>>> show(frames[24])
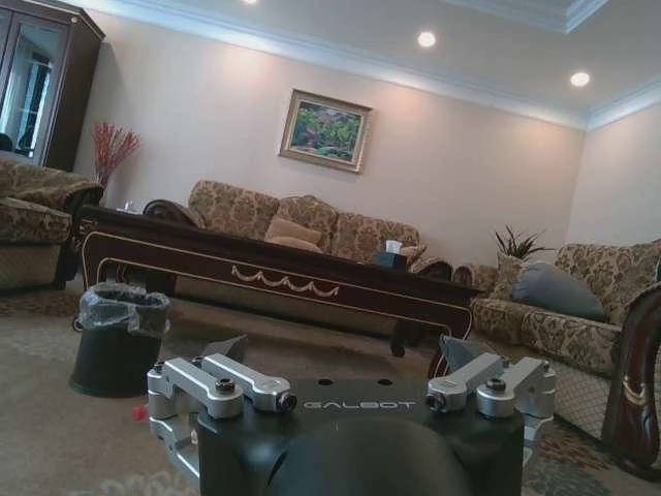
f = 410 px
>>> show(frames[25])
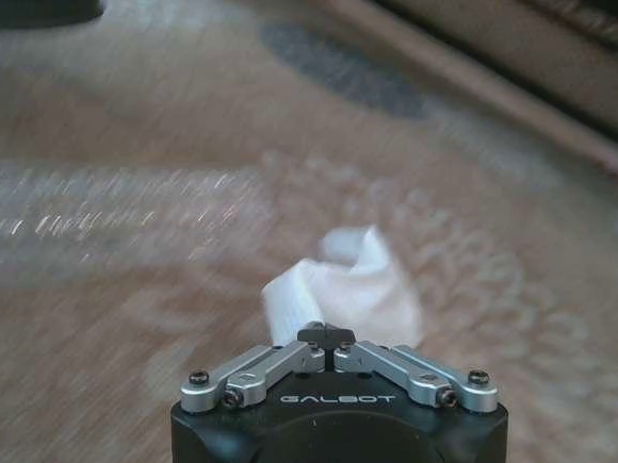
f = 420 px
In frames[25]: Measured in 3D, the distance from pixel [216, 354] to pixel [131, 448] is seven centimetres.
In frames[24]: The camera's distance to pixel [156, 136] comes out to three hundred eighty centimetres.
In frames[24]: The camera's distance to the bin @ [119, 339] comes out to one hundred ten centimetres.
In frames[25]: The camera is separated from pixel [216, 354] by twenty-four centimetres.
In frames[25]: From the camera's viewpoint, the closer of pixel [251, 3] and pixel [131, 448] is pixel [131, 448].
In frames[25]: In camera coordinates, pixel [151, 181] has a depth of thirty-four centimetres.
